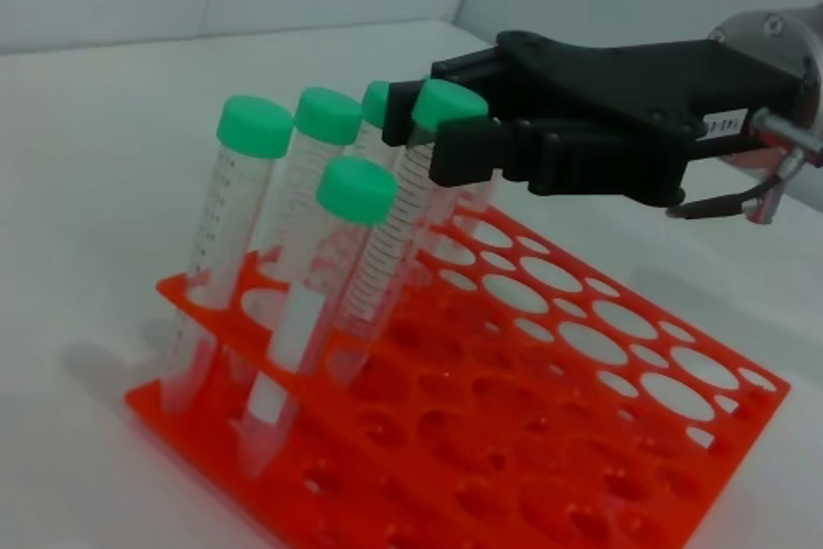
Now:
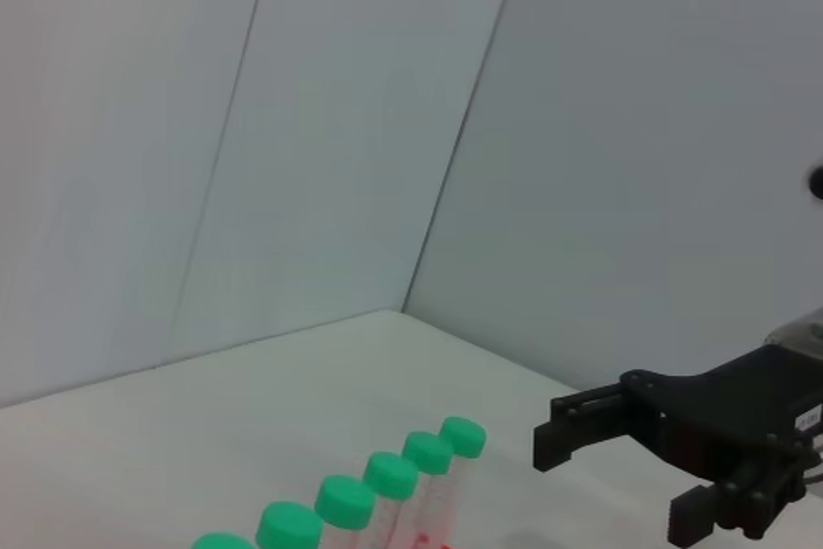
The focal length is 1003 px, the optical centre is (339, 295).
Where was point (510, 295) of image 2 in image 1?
[570, 11]
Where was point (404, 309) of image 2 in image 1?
[456, 21]
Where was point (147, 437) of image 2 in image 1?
[179, 96]
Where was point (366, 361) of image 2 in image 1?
[411, 63]
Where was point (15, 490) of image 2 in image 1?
[42, 121]
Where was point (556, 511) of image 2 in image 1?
[597, 214]
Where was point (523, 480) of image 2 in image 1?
hidden
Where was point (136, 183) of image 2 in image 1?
out of view
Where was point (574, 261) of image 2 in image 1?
out of view
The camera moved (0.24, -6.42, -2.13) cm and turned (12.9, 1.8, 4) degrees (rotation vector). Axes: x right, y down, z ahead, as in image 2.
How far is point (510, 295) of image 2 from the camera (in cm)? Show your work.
In image 1: (570, 11)
Lens distortion: small
With the camera's turn undone = (570, 11) rotated by (-12.9, -1.8, -4) degrees = (517, 231)
Parallax in y = 231 − 295 = -64 px
Pixels from centre = 231 − 295 = -64 px
Depth = (focal length × move down − pixels from centre × move ahead) ÷ parallax = (1003 × (-6.42) − (-64) × (-2.13)) ÷ (-64) = (-6439.26 − 136.32) ÷ (-64) = -6575.58 ÷ (-64) = 102.7 cm
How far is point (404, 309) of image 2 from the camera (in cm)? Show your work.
In image 1: (456, 21)
Lens distortion: small
With the camera's turn undone = (456, 21) rotated by (-12.9, -1.8, -4) degrees = (410, 248)
Parallax in y = 248 − 309 = -61 px
Pixels from centre = 248 − 295 = -47 px
Depth = (focal length × move down − pixels from centre × move ahead) ÷ parallax = (1003 × (-6.42) − (-47) × (-2.13)) ÷ (-61) = (-6439.26 − 100.11) ÷ (-61) = -6539.37 ÷ (-61) = 107.2 cm
